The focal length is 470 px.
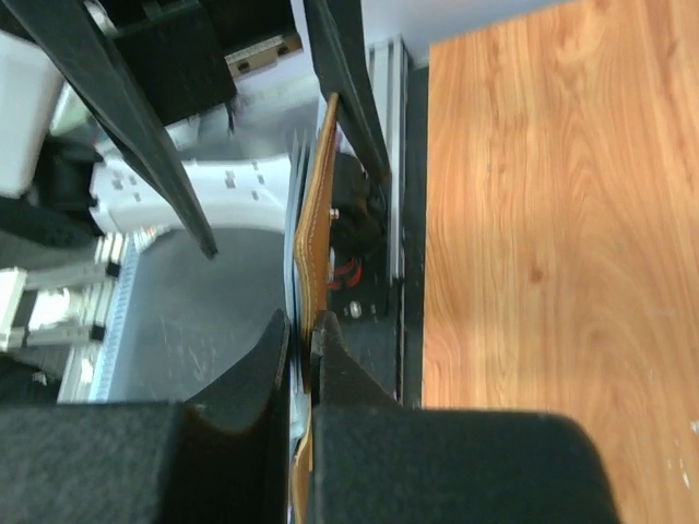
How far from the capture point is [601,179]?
47.6 cm

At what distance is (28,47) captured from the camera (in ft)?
0.86

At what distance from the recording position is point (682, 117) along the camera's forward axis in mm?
462

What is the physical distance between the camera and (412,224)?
56.9cm

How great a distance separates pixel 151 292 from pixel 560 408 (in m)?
0.59

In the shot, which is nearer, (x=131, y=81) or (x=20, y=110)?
(x=131, y=81)

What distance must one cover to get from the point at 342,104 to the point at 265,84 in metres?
0.65

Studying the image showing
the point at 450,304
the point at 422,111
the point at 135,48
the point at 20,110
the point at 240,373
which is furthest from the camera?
the point at 422,111

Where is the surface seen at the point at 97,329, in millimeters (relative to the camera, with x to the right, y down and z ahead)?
(-407, 108, 738)

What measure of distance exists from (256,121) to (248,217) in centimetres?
35.8

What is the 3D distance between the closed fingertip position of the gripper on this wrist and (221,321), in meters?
0.52

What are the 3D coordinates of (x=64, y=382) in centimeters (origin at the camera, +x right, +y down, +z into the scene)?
(-46.8, 19.8, 74.7)

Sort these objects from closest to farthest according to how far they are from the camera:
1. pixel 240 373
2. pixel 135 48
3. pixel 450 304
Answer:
pixel 240 373 → pixel 135 48 → pixel 450 304

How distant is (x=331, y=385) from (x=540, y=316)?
41.6 cm

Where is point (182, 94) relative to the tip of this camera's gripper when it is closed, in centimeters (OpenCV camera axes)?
(-5.9, -9.1, 5.1)

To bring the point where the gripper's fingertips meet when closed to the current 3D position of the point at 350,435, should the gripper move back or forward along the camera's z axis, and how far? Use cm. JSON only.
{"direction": "back", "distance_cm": 11.6}

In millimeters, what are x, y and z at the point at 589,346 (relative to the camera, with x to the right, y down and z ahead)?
(214, 76, 429)

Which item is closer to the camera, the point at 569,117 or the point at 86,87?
the point at 86,87

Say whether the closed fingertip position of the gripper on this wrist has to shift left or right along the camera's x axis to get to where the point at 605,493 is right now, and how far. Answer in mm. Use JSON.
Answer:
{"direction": "right", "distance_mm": 30}

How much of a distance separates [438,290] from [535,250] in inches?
4.17

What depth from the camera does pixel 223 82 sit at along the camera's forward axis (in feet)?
0.67

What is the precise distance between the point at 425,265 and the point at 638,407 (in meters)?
0.24

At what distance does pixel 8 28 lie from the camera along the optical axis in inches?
9.85

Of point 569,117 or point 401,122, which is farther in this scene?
point 401,122

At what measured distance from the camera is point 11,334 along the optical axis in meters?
0.83

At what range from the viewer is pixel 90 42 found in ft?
0.48

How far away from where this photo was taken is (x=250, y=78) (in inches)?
30.62
